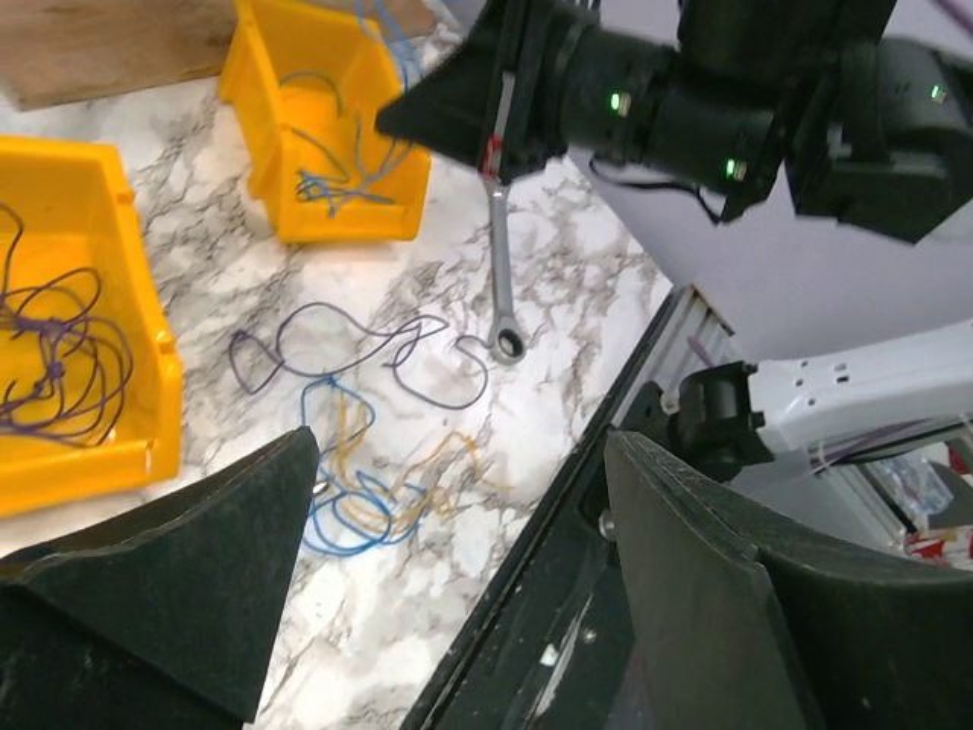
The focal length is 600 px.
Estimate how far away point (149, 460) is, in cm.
31.1
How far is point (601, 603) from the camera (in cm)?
50.0
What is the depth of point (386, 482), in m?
0.430
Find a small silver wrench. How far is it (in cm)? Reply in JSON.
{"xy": [508, 345], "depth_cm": 55.1}
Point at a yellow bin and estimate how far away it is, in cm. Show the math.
Location: (72, 198)
Opposite edges: (91, 145), (91, 495)
Size in the image = 495 - 145 = 350 px
Physical size ≈ 18.4 cm
Distance = focal length * physical size / size in the image = 600 * 18.4 / 350 = 31.5 cm
